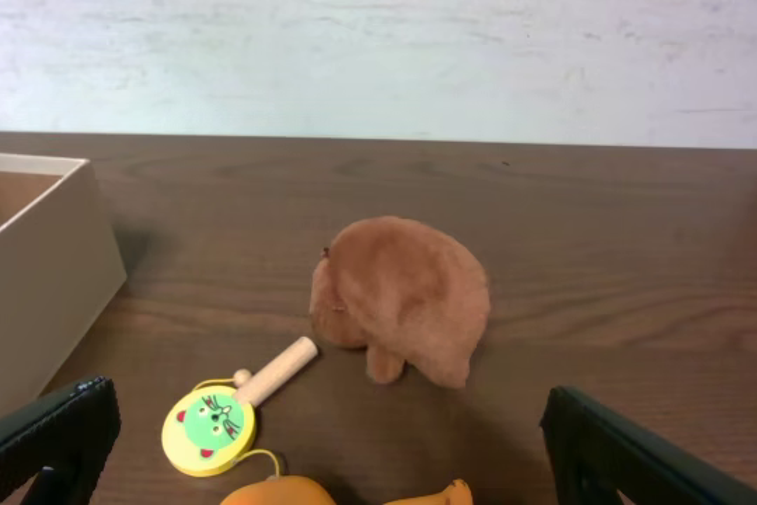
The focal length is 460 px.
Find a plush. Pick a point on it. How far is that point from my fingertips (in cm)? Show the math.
Where the fingertips would meet: pixel (325, 417), depth ≈ 9.5 cm
Plush: pixel (401, 295), depth ≈ 24.6 cm
Forward = object depth - fingertip depth = 24.6 - 9.5 = 15.1 cm
Right of the fingertips ≈ 4.1 cm
Down from the fingertips ≈ -1.1 cm
Straight-line distance = √(forward² + right² + down²) = √(15.1² + 4.1² + (-1.1)²) = 15.7 cm
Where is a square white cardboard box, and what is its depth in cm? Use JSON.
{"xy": [4, 272], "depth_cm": 23.5}
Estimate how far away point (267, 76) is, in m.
0.553
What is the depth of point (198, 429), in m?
0.241
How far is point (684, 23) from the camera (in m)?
0.505
